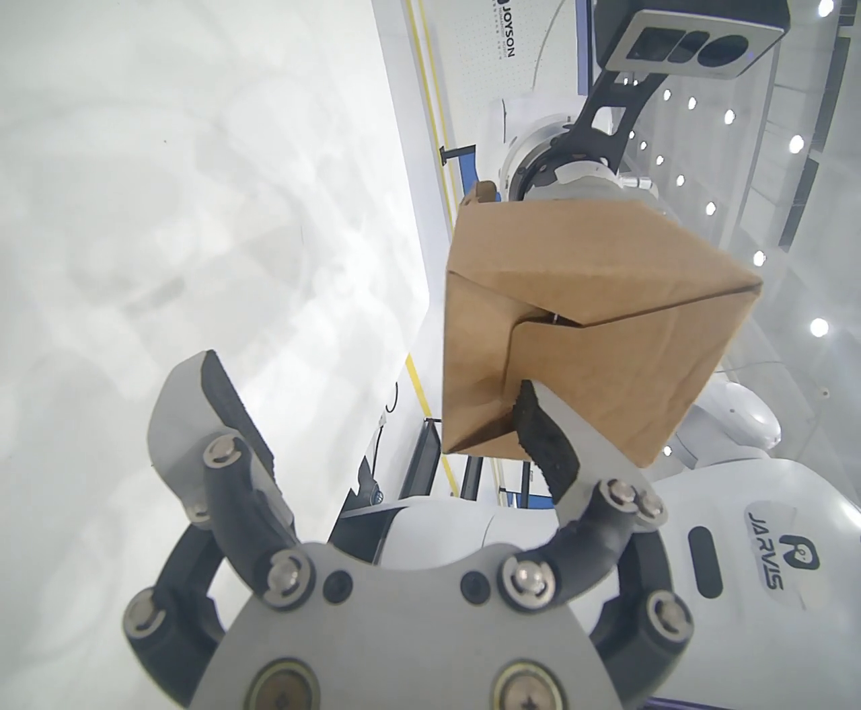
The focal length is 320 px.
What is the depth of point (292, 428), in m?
0.33
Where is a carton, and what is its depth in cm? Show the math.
Location: (578, 335)
Endpoints: (444, 320), (732, 337)
Size in the image = √((732 − 444)² + (337 − 320)²) = 289 px
Physical size ≈ 8.3 cm
Depth = focal length × physical size ÷ size in the image = 320 × 8.3 ÷ 289 = 9.2 cm
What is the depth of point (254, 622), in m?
0.05
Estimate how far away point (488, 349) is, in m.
0.10
